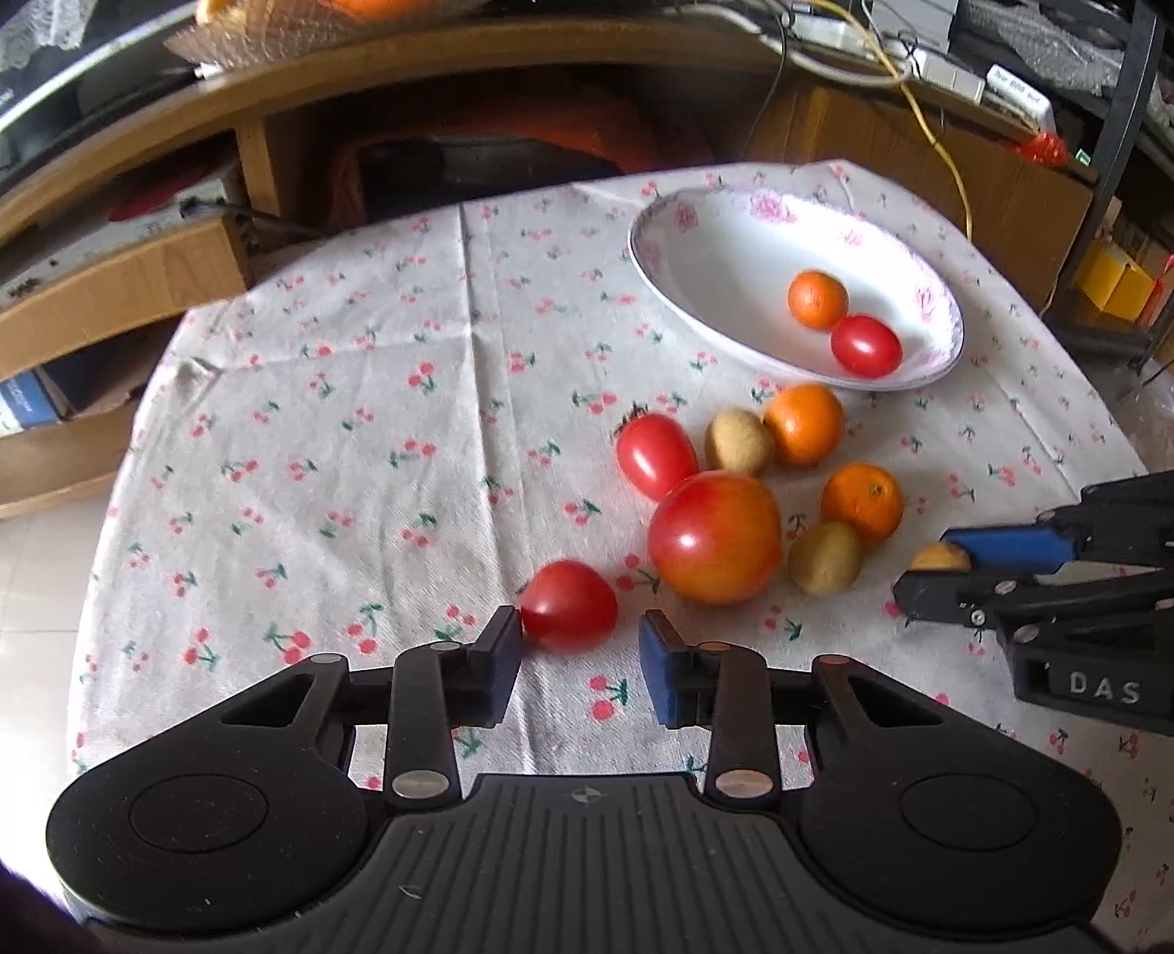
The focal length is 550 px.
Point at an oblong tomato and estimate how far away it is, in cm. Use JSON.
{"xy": [656, 456], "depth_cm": 18.2}
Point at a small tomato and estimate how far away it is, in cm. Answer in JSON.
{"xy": [569, 605], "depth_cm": 14.0}
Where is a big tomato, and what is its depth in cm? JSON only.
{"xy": [715, 535], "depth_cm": 14.9}
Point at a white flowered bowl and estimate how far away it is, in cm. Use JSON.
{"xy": [660, 243], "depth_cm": 25.9}
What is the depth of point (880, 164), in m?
0.340
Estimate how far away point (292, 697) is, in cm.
7.9
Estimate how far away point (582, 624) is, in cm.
14.1
